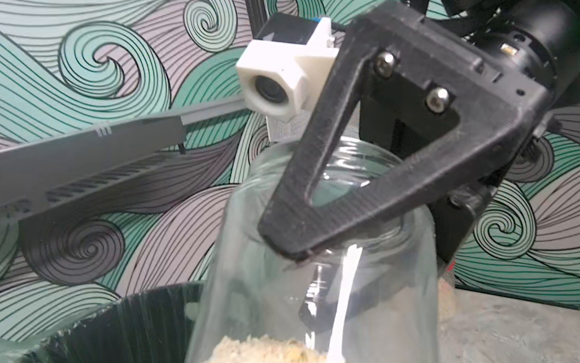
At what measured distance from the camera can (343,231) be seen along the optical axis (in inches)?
4.23

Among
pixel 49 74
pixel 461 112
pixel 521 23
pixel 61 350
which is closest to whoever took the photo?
pixel 461 112

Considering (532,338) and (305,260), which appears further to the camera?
(532,338)

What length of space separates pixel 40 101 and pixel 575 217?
84.7cm

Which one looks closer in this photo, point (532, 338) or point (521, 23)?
point (521, 23)

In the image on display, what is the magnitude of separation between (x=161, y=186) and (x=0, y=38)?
0.956 feet

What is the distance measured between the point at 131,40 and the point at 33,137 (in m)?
0.204

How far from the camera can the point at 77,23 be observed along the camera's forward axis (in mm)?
618

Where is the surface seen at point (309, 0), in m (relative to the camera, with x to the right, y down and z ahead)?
(0.046, -0.351, 0.765)

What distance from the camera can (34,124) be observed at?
1.928ft

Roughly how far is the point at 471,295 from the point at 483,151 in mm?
632

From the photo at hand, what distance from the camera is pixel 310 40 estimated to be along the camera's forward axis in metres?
0.181

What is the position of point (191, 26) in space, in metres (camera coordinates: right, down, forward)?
(-0.176, -0.275, 0.745)

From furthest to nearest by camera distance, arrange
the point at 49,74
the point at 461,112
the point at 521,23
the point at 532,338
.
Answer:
the point at 49,74
the point at 532,338
the point at 521,23
the point at 461,112

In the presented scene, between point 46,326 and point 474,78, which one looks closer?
point 474,78

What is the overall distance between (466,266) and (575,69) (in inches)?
25.30

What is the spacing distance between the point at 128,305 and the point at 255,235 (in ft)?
1.118

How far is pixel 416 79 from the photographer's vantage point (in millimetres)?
114

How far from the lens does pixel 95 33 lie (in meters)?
0.634

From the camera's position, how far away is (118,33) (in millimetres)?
657

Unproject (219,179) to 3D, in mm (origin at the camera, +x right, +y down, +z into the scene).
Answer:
(-138, -3, 821)

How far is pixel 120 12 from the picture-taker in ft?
2.155

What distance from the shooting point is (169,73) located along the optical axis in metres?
0.720
